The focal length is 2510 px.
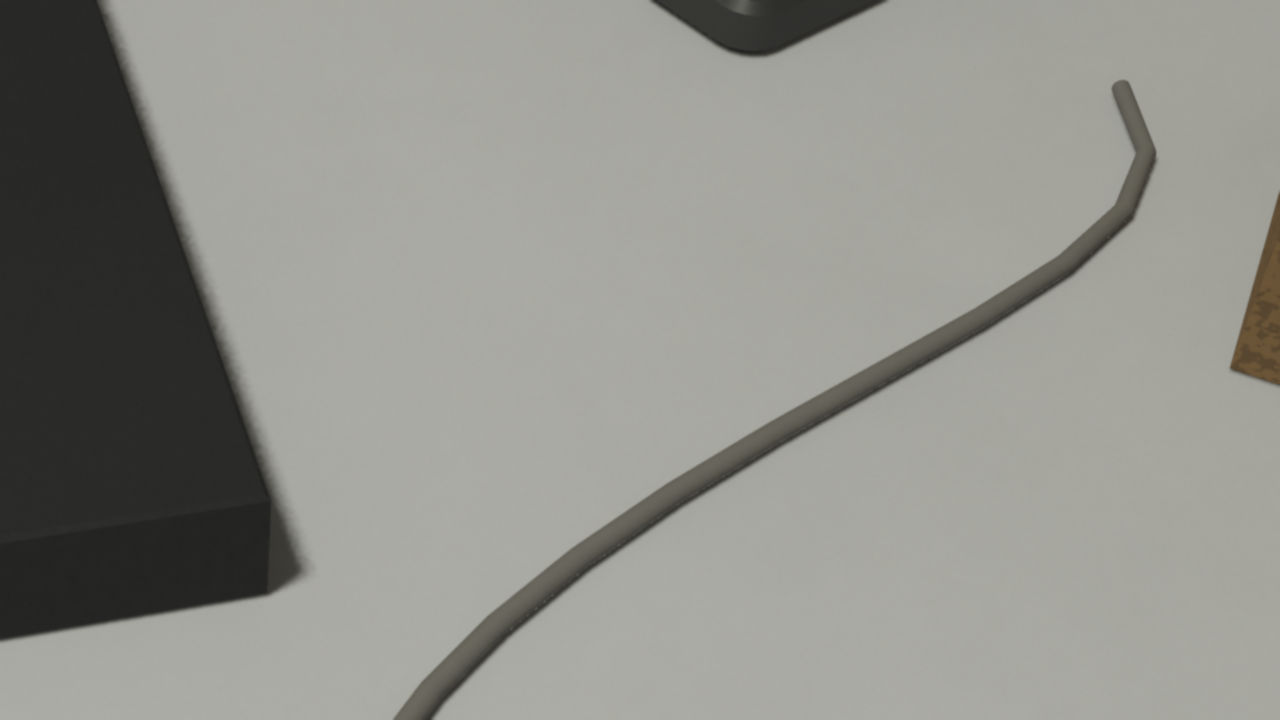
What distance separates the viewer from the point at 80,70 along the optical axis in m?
0.422

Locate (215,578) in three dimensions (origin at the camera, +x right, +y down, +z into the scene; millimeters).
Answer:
(-61, 31, 360)

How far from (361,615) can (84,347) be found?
0.057 meters

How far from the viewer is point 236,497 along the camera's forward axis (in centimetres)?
35.2

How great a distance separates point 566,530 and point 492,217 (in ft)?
0.252

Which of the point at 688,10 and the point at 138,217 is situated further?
the point at 688,10

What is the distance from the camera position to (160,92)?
1.493ft

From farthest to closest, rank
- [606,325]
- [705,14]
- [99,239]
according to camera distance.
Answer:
[705,14], [606,325], [99,239]

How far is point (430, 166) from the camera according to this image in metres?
0.449

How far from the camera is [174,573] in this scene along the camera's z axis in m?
0.357

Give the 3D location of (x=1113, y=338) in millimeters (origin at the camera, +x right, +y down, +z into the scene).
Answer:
(82, -4, 437)

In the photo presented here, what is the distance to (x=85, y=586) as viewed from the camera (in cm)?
35.2

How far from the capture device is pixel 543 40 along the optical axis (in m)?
0.483

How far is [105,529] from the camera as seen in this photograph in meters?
0.346

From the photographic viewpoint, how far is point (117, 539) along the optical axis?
1.142 feet

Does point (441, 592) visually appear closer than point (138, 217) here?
Yes

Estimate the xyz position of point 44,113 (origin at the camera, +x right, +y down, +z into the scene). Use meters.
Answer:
(-0.098, -0.040, 0.412)

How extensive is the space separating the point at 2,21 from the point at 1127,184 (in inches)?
8.04

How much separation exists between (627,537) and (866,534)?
3.9cm

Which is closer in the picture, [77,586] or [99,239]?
[77,586]

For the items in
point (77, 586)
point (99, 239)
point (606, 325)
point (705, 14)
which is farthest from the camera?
point (705, 14)

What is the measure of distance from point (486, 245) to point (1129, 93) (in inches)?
5.39

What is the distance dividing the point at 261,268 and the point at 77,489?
0.266 feet
